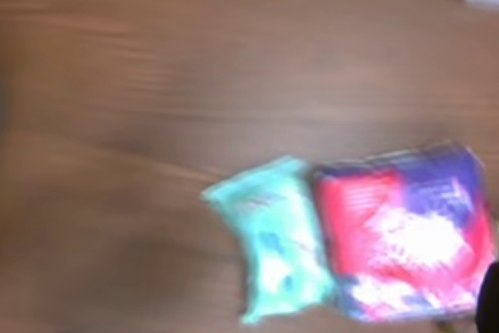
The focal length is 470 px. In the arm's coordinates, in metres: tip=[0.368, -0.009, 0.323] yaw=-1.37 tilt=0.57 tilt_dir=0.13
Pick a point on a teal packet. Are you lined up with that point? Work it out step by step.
Teal packet: pixel (264, 205)
Going straight down, the gripper lands at: (203, 201)
Offset right in the image ≈ 0.053 m
Offset up in the image ≈ -0.002 m
Image right, in the arm's axes = (cos(yaw), sin(yaw)) = (cos(-1.37), sin(-1.37)) = (0.199, -0.980)
Image up, in the arm's axes = (-sin(yaw), cos(yaw)) = (0.980, 0.199)
Move = offset right × image right + offset up × image up = 0.053 × (0.199, -0.980) + (-0.002) × (0.980, 0.199) = (0.009, -0.052) m
Goal = tip + move = (0.368, -0.009) + (0.009, -0.052) = (0.377, -0.061) m
Length of the move = √(0.009² + (-0.052)²) = 0.053 m
Lined up (within 0.02 m)? 0.053 ≥ 0.02, so no
